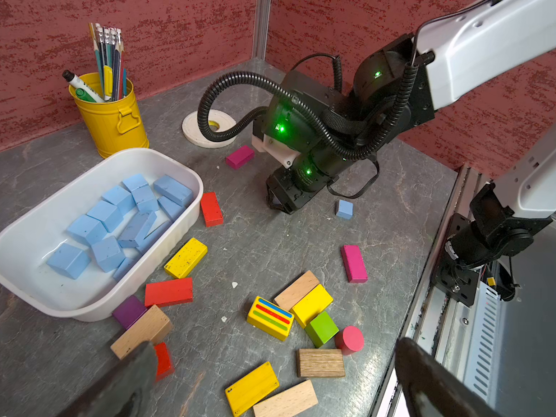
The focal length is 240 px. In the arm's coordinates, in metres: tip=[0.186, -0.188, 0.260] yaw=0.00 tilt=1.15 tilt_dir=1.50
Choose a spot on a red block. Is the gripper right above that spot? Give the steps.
Red block: at (169, 292)
Spot straight below the gripper: (243, 398)
Gap right in the image ≈ -0.111 m
Gap up in the image ≈ 0.109 m
Image right, in the arm's axes = (cos(yaw), sin(yaw)) = (cos(0.00), sin(0.00)) = (1.000, 0.000)
Image up, in the arm's axes = (-sin(yaw), cos(yaw)) = (0.000, 1.000)
Move = gap right × image right + gap up × image up = -0.111 × (1.000, 0.000) + 0.109 × (0.000, 1.000) = (-0.111, 0.109) m
New position = tip + move = (0.186, -0.188) + (-0.111, 0.109) = (0.075, -0.079) m
Length of the move = √((-0.111)² + 0.109²) = 0.156 m
Lined up (within 0.02 m)? 0.156 ≥ 0.02, so no
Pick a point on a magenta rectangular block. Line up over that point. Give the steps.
Magenta rectangular block: at (355, 270)
Spot straight below the gripper: (243, 398)
Gap right in the image ≈ 0.171 m
Gap up in the image ≈ 0.162 m
Image right, in the arm's axes = (cos(yaw), sin(yaw)) = (cos(0.00), sin(0.00)) = (1.000, 0.000)
Image up, in the arm's axes = (-sin(yaw), cos(yaw)) = (0.000, 1.000)
Move = gap right × image right + gap up × image up = 0.171 × (1.000, 0.000) + 0.162 × (0.000, 1.000) = (0.171, 0.162) m
New position = tip + move = (0.186, -0.188) + (0.171, 0.162) = (0.357, -0.026) m
Length of the move = √(0.171² + 0.162²) = 0.236 m
Lined up before the move (within 0.02 m)? 0.236 ≥ 0.02, so no
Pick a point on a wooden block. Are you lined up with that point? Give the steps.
Wooden block: at (152, 327)
Spot straight below the gripper: (243, 398)
Gap right in the image ≈ -0.115 m
Gap up in the image ≈ 0.063 m
Image right, in the arm's axes = (cos(yaw), sin(yaw)) = (cos(0.00), sin(0.00)) = (1.000, 0.000)
Image up, in the arm's axes = (-sin(yaw), cos(yaw)) = (0.000, 1.000)
Move = gap right × image right + gap up × image up = -0.115 × (1.000, 0.000) + 0.063 × (0.000, 1.000) = (-0.115, 0.063) m
New position = tip + move = (0.186, -0.188) + (-0.115, 0.063) = (0.071, -0.125) m
Length of the move = √((-0.115)² + 0.063²) = 0.131 m
Lined up (within 0.02 m)? 0.131 ≥ 0.02, so no
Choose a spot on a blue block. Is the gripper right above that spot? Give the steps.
Blue block: at (70, 259)
Spot straight below the gripper: (243, 398)
Gap right in the image ≈ -0.239 m
Gap up in the image ≈ 0.135 m
Image right, in the arm's axes = (cos(yaw), sin(yaw)) = (cos(0.00), sin(0.00)) = (1.000, 0.000)
Image up, in the arm's axes = (-sin(yaw), cos(yaw)) = (0.000, 1.000)
Move = gap right × image right + gap up × image up = -0.239 × (1.000, 0.000) + 0.135 × (0.000, 1.000) = (-0.239, 0.135) m
New position = tip + move = (0.186, -0.188) + (-0.239, 0.135) = (-0.053, -0.053) m
Length of the move = √((-0.239)² + 0.135²) = 0.274 m
Lined up (within 0.02 m)? 0.274 ≥ 0.02, so no
